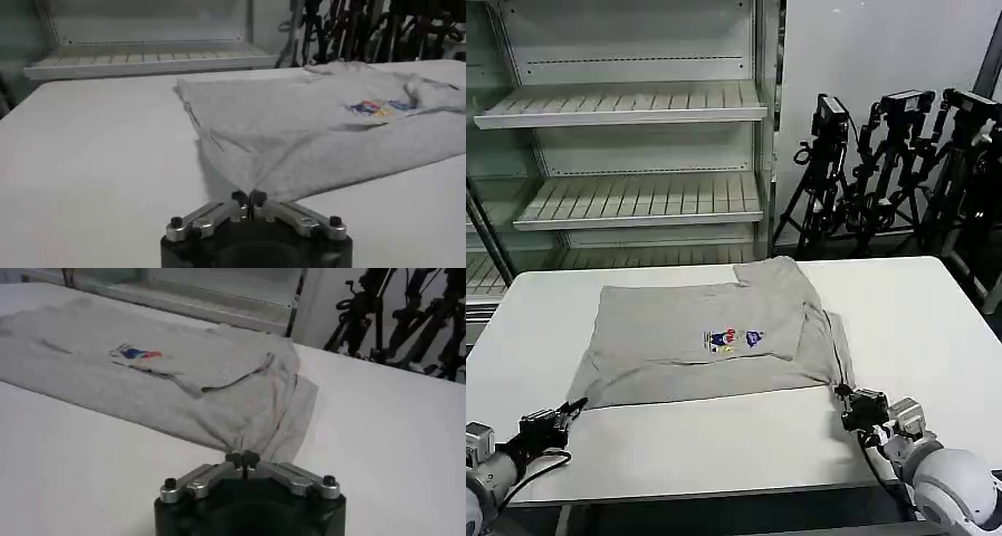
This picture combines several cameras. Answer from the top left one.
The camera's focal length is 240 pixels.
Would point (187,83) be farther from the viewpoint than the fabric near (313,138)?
yes
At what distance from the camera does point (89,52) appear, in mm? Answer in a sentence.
From where the picture was taken, point (89,52) is about 995 millimetres away.
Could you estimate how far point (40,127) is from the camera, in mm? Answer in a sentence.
The z-distance from the camera to point (40,127) is 331 millimetres.
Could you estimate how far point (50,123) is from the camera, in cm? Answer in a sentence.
Along the camera's viewing axis, point (50,123) is 34.2 centimetres out.
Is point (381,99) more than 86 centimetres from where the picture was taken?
no
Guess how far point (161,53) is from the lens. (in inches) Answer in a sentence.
The camera sees point (161,53) at a depth of 40.2 inches.
